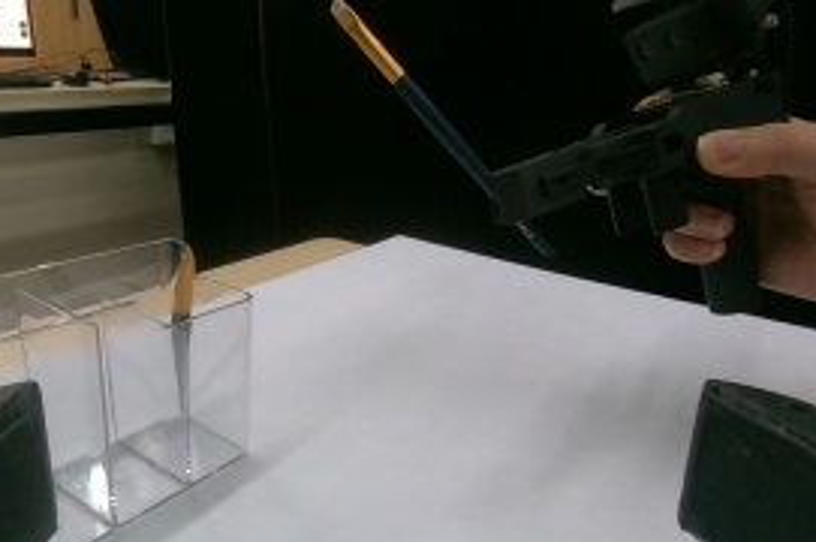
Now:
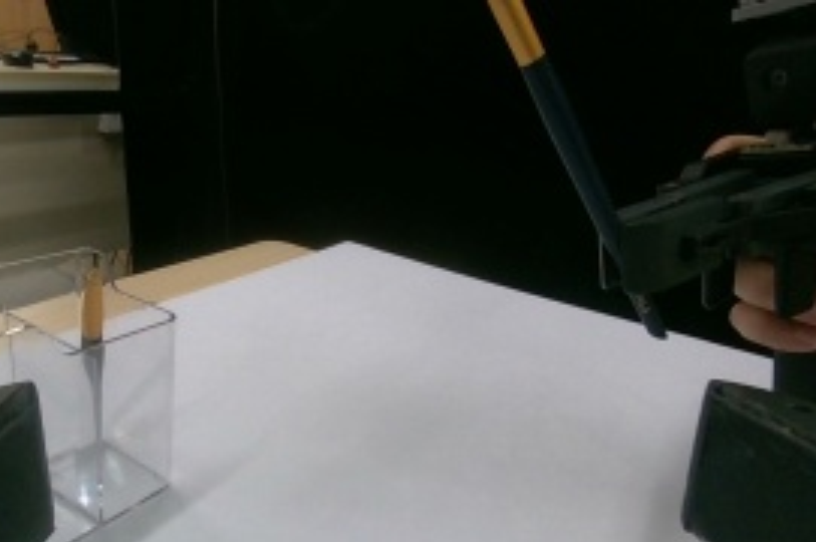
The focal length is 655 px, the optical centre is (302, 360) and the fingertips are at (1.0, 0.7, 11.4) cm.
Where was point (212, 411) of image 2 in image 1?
[285, 386]
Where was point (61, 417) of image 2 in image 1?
[155, 387]
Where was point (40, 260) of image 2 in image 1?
[126, 251]
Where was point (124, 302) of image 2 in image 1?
[206, 286]
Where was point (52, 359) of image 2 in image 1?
[148, 332]
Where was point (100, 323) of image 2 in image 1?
[190, 299]
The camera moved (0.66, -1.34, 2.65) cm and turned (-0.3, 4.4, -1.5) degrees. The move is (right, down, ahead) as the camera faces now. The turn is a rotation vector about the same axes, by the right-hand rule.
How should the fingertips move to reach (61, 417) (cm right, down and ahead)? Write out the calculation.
Match in image 1: (155, 387)
Lens distortion: small
With the camera's turn undone = (155, 387) rotated by (0.3, -4.4, 1.5) degrees = (101, 379)
Disparity in x = 101 − 61 = 40 px
Pixels from centre = 101 − 302 = -201 px
Depth = (focal length × move right − pixels from centre × move ahead) ÷ disparity = (655 × 0.66 − (-201) × 2.65) ÷ 40 = (432.3 − (-532.65)) ÷ 40 = 964.95 ÷ 40 = 24.1 cm
Right of the camera = (x − centre x) × depth ÷ focal length = (61 − 302) × 24.1 ÷ 655 = -8.9 cm
Down from the camera = (y − centre y) × depth ÷ focal length = (417 − 360) × 24.1 ÷ 655 = 2.1 cm
Offset = (right, down, depth) − fingertips = (-8.9, 2.1, 24.1) − (1.0, 0.7, 11.4) = (-9.9, 1.4, 12.7) cm
Is that point where the fingertips would close? no
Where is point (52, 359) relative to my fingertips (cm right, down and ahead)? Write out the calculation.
Match in image 1: (148, 332)
Lens distortion: small
With the camera's turn undone = (148, 332) rotated by (0.3, -4.4, 1.5) degrees = (95, 323)
Disparity in x = 95 − 52 = 43 px
Pixels from centre = 95 − 302 = -207 px
Depth = (focal length × move right − pixels from centre × move ahead) ÷ disparity = (655 × 0.66 − (-207) × 2.65) ÷ 43 = (432.3 − (-548.55)) ÷ 43 = 980.85 ÷ 43 = 22.8 cm
Right of the camera = (x − centre x) × depth ÷ focal length = (52 − 302) × 22.8 ÷ 655 = -8.7 cm
Down from the camera = (y − centre y) × depth ÷ focal length = (359 − 360) × 22.8 ÷ 655 = 0.0 cm
Offset = (right, down, depth) − fingertips = (-8.7, 0.0, 22.8) − (1.0, 0.7, 11.4) = (-9.7, -0.7, 11.4) cm
Is that point where the fingertips would close? no
